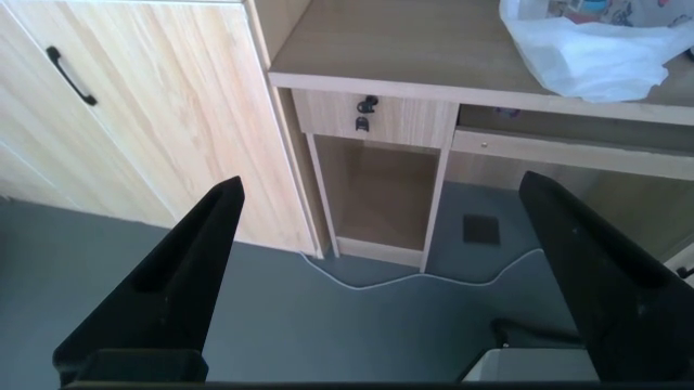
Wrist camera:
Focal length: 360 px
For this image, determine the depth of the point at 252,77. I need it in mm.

About 547 mm

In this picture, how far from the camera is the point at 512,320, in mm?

About 912 mm

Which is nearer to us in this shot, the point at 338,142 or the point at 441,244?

The point at 338,142

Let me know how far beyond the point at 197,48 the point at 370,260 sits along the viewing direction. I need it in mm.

About 508 mm

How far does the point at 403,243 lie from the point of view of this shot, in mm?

About 936 mm

